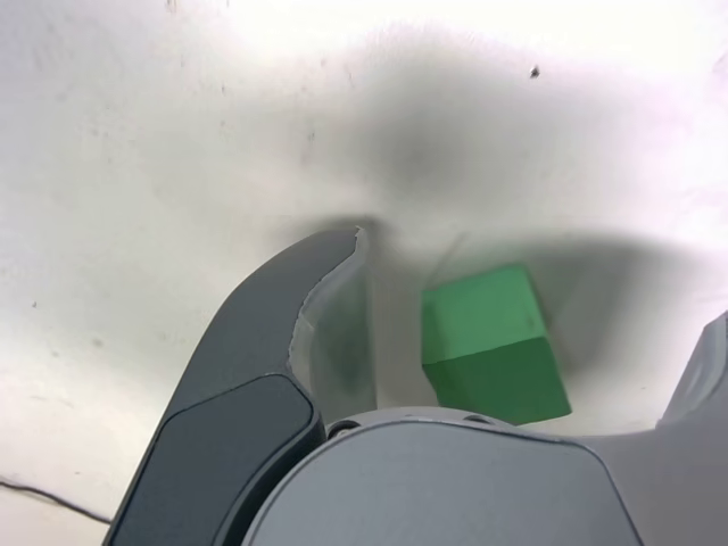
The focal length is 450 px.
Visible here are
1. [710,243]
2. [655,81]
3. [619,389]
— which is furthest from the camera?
[619,389]

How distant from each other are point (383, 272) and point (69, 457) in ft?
0.82

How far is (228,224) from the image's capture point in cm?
16.2

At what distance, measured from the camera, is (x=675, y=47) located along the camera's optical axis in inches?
4.61

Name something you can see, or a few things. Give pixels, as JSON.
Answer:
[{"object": "green cube", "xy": [496, 365]}]

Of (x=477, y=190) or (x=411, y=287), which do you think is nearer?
(x=477, y=190)

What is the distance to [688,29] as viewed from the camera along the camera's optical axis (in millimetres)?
114

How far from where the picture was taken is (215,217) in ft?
0.53

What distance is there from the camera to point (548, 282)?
160 mm

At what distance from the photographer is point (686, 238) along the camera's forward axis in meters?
0.15

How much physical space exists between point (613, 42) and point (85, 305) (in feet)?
0.72

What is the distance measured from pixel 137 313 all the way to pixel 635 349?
0.683 feet

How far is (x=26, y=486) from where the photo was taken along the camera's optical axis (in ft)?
1.01

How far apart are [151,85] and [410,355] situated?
13.7 cm

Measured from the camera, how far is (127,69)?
134mm

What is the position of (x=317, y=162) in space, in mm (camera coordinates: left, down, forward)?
(14, -36, 144)

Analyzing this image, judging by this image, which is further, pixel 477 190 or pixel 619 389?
pixel 619 389

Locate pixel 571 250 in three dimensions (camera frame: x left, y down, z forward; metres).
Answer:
(-0.073, -0.008, 0.153)
